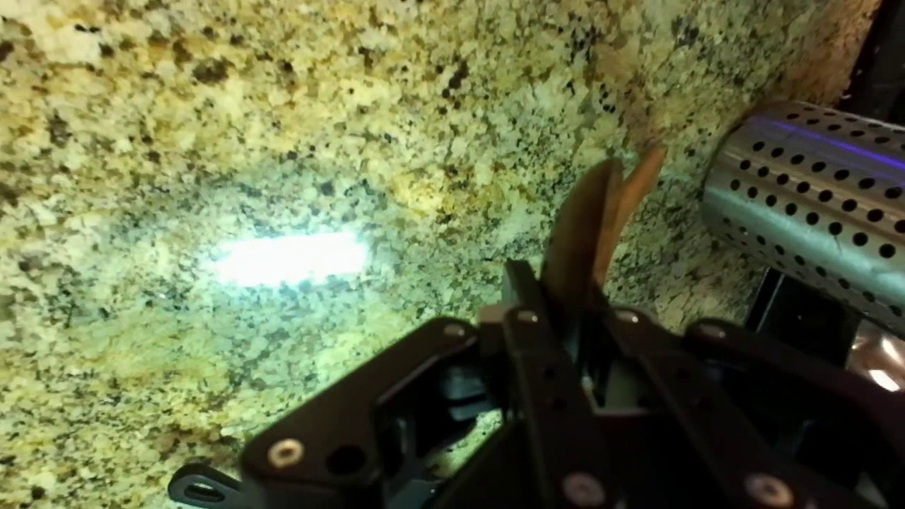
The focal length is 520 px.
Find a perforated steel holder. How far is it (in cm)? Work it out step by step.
Pixel: (814, 206)
Edges: (799, 278), (838, 111)
Apparent size = √((838 − 799)² + (278 − 111)²) = 171 px
Physical size ≈ 11.6 cm
Distance = focal length × physical size / apparent size = 520 × 11.6 / 171 = 35.3 cm
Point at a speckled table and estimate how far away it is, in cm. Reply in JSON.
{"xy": [283, 141], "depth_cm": 27.3}
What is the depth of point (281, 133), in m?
0.271
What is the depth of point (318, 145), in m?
0.281
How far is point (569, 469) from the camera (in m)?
0.072
